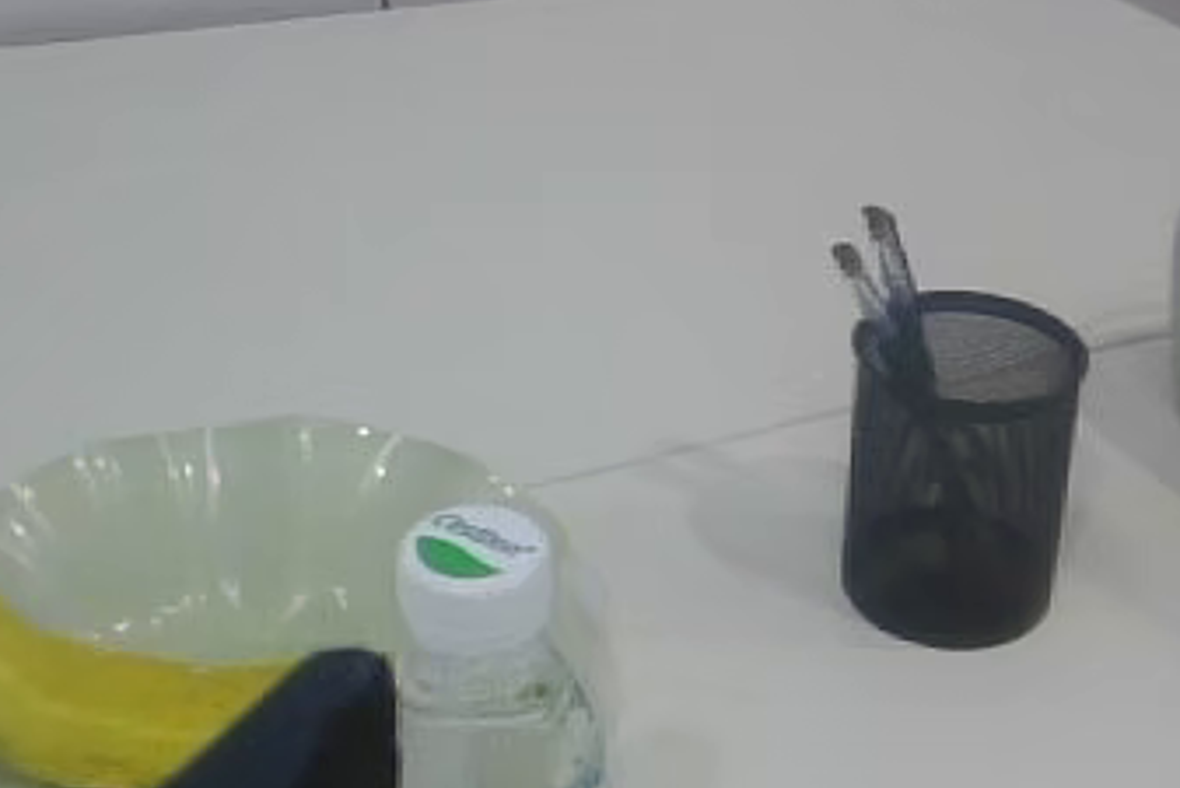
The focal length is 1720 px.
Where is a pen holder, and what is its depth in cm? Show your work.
Position in the image: (957, 485)
Endpoints: (953, 647), (975, 294)
Size in pixels = sqrt((975 - 953)**2 + (647 - 294)**2) = 354 px
True size ~ 13.1 cm
Depth = focal length * true size / size in pixels = 1720 * 13.1 / 354 = 63.6 cm
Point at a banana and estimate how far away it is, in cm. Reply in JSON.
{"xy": [71, 712], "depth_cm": 52.1}
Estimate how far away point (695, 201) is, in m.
0.958
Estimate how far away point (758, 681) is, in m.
0.604
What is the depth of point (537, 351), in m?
0.801
